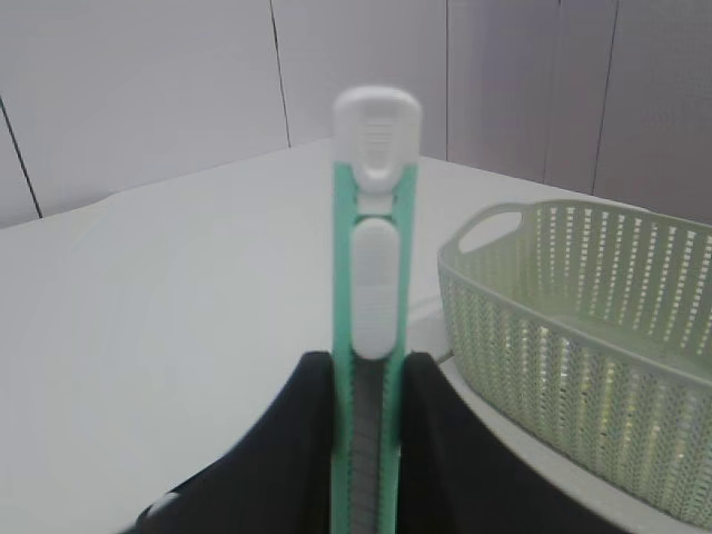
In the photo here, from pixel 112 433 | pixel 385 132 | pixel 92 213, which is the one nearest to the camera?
pixel 385 132

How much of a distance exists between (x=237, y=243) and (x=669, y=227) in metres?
0.422

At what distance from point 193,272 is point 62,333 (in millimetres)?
130

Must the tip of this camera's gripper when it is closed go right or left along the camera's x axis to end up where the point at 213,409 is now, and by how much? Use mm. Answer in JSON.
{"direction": "left", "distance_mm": 99}

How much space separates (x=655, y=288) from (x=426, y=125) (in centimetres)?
83.4

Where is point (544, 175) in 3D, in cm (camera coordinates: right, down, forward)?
(51.0, -20.0, 149.6)

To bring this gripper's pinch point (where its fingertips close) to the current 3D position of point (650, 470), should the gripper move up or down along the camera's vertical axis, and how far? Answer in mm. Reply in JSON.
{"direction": "down", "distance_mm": 72}

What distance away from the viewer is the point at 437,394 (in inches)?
3.83

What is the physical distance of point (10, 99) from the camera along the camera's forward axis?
0.684 m

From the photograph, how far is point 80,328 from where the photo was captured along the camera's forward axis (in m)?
0.474

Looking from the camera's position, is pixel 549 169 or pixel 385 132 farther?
pixel 549 169

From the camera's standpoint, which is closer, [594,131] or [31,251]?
[31,251]

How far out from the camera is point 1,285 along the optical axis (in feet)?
1.846

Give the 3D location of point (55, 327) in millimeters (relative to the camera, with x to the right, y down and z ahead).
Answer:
(-262, 68, 479)

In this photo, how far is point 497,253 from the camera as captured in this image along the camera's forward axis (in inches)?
15.55

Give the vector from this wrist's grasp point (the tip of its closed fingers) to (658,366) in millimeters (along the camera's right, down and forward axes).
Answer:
(123, 17, 110)

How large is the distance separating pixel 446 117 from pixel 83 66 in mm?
724

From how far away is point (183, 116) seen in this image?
0.827 meters

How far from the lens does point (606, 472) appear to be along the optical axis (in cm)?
28.4

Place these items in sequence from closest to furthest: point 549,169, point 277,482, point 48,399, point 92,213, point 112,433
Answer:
point 277,482
point 112,433
point 48,399
point 92,213
point 549,169

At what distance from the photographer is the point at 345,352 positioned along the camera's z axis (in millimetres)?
103

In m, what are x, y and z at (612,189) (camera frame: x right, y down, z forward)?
(0.744, -0.172, 1.607)

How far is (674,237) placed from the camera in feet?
1.196

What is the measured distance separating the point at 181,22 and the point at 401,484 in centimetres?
80.8

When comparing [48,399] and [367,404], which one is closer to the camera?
[367,404]

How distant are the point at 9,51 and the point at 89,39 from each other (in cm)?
9.5

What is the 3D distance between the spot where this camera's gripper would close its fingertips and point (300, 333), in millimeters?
328
